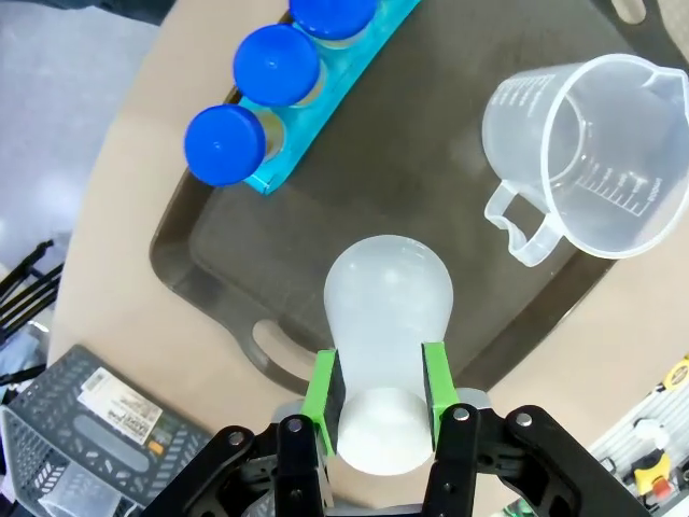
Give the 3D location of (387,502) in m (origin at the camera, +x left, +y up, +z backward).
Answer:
(-0.050, -0.296, -0.424)

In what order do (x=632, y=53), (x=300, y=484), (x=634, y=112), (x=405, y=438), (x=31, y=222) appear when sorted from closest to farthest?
(x=300, y=484) → (x=405, y=438) → (x=634, y=112) → (x=632, y=53) → (x=31, y=222)

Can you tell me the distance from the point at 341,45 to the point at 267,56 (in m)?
0.056

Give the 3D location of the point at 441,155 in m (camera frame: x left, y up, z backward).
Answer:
(-0.065, 0.074, -0.253)

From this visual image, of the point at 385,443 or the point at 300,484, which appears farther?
the point at 385,443

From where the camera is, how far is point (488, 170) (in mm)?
255

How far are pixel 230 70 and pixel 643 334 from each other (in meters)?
0.433

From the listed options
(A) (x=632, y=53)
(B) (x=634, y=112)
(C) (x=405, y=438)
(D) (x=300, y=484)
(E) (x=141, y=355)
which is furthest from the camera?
(E) (x=141, y=355)

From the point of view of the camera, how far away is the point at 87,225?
11.76 inches

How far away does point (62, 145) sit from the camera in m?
1.163

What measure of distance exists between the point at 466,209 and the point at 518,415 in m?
0.192

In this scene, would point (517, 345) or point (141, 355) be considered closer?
point (517, 345)

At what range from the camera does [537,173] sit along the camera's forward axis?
0.147 meters

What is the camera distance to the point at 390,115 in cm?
24.5

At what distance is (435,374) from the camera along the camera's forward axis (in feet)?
0.413

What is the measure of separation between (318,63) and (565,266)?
0.798 ft

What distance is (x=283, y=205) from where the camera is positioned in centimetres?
27.6

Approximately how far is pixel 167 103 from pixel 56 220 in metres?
1.473

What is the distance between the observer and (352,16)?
5.03 inches

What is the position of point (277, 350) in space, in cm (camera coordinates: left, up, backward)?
(6.0, -7.5, -33.1)

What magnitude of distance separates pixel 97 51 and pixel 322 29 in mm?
1409

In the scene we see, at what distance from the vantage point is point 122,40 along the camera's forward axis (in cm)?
101.3
